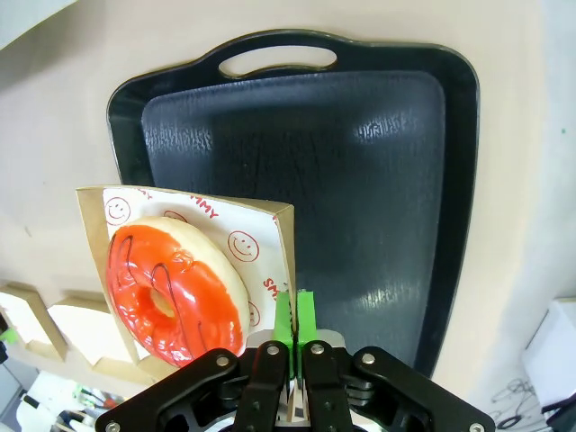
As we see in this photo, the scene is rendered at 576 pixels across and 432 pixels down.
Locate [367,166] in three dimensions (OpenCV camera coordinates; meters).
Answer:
(0.059, -0.045, 0.250)

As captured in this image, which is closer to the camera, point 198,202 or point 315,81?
point 198,202

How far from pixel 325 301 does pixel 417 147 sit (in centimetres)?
16.8

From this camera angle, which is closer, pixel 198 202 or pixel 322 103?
pixel 198 202

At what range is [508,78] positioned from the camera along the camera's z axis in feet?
0.671

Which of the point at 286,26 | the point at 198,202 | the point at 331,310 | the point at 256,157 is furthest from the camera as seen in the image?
the point at 331,310

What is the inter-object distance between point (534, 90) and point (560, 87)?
0.106 feet

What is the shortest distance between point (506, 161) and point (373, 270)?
0.513 feet

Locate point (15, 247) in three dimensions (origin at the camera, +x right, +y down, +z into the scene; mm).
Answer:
(-400, 35, 350)

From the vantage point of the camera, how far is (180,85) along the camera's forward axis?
0.227m

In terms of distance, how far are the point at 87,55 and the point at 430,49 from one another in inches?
11.17

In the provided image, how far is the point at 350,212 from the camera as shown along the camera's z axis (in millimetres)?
269

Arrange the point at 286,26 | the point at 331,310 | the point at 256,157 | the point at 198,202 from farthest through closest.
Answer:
1. the point at 331,310
2. the point at 256,157
3. the point at 286,26
4. the point at 198,202

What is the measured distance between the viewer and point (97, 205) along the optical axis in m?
0.166

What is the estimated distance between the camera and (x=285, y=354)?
99 mm

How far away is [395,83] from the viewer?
0.219 metres

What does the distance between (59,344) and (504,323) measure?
65.8 centimetres

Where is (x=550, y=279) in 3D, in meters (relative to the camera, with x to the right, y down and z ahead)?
(0.292, 0.063, 0.285)

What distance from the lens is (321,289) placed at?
30.8 cm

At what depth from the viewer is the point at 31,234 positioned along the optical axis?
33.3 cm

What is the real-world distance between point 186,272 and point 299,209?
14.6cm

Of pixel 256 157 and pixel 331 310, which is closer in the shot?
pixel 256 157

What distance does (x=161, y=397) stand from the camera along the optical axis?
7.8 cm
